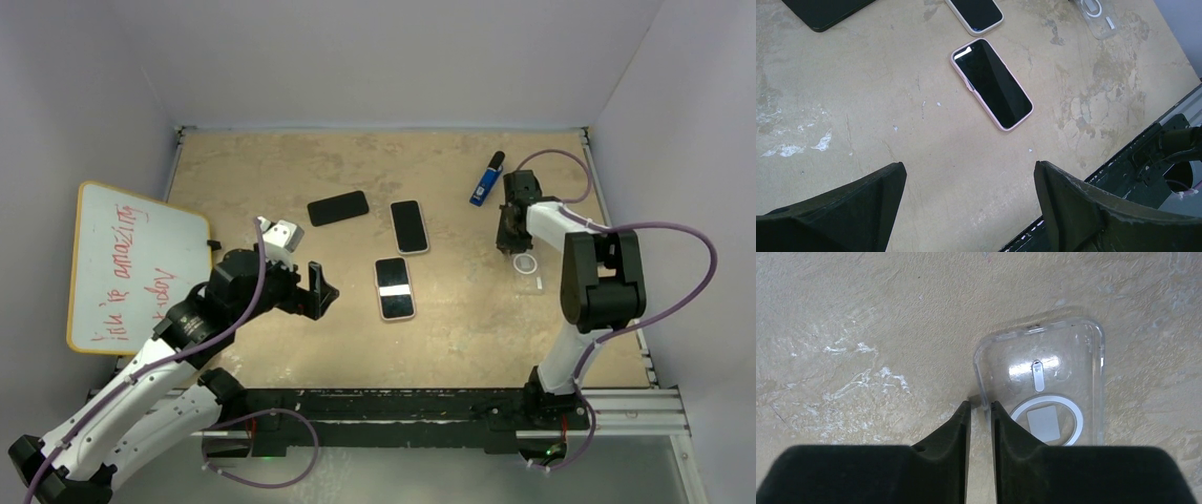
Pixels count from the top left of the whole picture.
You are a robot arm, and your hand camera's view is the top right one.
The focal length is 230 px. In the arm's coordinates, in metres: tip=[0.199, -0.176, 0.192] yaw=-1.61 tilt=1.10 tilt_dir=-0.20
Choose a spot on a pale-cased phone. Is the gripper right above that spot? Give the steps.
Pale-cased phone: pixel (977, 13)
Where the gripper would land: (937, 175)
Gap right in the picture ≈ 0.051 m
Gap up in the picture ≈ 0.268 m
Picture right, in the arm's axes = (cos(yaw), sin(yaw)) = (cos(-1.61), sin(-1.61)) = (-0.039, -0.999)
Picture up, in the arm's axes = (-sin(yaw), cos(yaw)) = (0.999, -0.039)
Move = gap right × picture right + gap up × picture up = 0.051 × (-0.039, -0.999) + 0.268 × (0.999, -0.039) = (0.266, -0.061) m
New position = tip + move = (0.199, -0.176) + (0.266, -0.061) = (0.465, -0.237) m
Length of the move = √(0.266² + (-0.061)²) = 0.273 m
Lined up (within 0.02 m)? 0.273 ≥ 0.02, so no
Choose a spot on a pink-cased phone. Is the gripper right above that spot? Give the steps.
Pink-cased phone: pixel (992, 84)
Where the gripper would land: (937, 175)
Gap right in the picture ≈ 0.076 m
Gap up in the picture ≈ 0.143 m
Picture right, in the arm's axes = (cos(yaw), sin(yaw)) = (cos(-1.61), sin(-1.61)) = (-0.039, -0.999)
Picture up, in the arm's axes = (-sin(yaw), cos(yaw)) = (0.999, -0.039)
Move = gap right × picture right + gap up × picture up = 0.076 × (-0.039, -0.999) + 0.143 × (0.999, -0.039) = (0.140, -0.082) m
New position = tip + move = (0.199, -0.176) + (0.140, -0.082) = (0.339, -0.258) m
Length of the move = √(0.140² + (-0.082)²) = 0.162 m
Lined up (within 0.02 m)? 0.162 ≥ 0.02, so no
